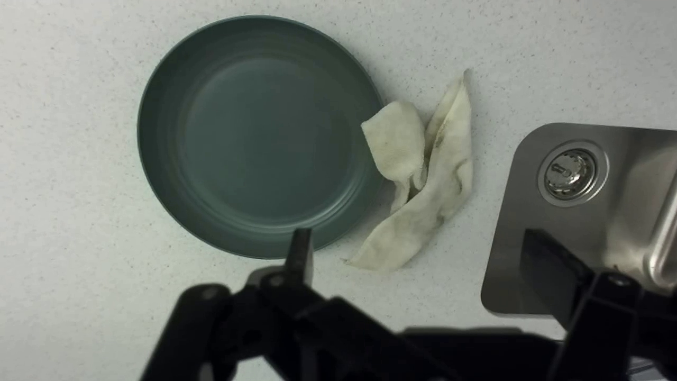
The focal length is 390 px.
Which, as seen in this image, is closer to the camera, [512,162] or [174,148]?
[174,148]

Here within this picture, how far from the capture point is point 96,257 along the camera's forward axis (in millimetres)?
465

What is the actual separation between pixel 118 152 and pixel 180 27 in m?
0.15

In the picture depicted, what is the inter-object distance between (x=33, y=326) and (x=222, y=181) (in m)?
0.33

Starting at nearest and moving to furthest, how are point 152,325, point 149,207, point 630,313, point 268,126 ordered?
1. point 630,313
2. point 268,126
3. point 149,207
4. point 152,325

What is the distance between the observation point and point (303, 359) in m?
0.10

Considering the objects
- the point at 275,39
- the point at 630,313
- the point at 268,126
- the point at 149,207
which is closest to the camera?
the point at 630,313

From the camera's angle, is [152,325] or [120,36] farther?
[152,325]

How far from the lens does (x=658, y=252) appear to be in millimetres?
509

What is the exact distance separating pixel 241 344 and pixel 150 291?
436 mm

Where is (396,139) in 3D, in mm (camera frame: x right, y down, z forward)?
(54, -49, 372)

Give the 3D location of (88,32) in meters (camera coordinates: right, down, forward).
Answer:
(-0.245, -0.155, 0.377)

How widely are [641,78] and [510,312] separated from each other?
32.2 cm

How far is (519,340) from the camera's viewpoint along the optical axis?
0.306 ft

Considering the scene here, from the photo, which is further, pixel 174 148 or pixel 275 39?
pixel 174 148

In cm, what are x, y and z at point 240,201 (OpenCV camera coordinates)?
(-11.3, 1.1, 43.9)

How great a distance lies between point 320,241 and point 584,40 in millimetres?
350

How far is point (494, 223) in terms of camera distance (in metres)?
0.47

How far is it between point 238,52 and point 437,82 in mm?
206

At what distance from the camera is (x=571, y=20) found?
15.60 inches

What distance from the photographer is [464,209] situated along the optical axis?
1.528ft

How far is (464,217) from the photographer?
1.540ft

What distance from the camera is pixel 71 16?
0.37 metres
